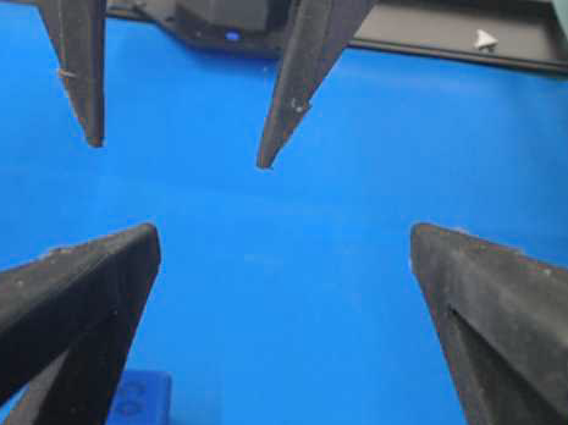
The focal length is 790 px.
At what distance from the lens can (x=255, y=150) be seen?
633 mm

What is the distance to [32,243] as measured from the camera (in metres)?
0.517

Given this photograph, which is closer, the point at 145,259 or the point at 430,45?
the point at 145,259

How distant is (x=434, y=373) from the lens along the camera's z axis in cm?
49.5

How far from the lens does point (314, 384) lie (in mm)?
473

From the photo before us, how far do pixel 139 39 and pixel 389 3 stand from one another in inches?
10.86

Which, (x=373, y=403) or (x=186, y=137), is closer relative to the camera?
(x=373, y=403)

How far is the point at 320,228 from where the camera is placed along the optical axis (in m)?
0.576

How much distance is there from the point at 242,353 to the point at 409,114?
313 millimetres

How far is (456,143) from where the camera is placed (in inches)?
26.89

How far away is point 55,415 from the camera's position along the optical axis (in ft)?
0.399

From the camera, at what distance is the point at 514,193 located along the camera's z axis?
0.644 metres

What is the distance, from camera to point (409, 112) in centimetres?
70.5

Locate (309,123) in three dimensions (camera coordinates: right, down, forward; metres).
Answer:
(0.022, -0.075, 0.671)

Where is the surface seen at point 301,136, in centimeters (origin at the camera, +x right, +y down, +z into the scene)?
(1.4, -6.3, 65.6)

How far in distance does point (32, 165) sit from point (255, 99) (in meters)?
0.203

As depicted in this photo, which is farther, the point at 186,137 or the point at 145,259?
the point at 186,137

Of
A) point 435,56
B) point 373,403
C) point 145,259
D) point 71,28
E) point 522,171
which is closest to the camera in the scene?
point 145,259

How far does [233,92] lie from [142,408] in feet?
1.161

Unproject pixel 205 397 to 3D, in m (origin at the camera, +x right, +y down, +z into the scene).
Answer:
(-0.044, 0.105, 0.453)

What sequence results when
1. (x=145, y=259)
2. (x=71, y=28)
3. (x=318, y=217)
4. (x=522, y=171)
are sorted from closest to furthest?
(x=145, y=259) → (x=71, y=28) → (x=318, y=217) → (x=522, y=171)

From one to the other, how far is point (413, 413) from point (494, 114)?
1.143 feet

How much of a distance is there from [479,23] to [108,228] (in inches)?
19.33
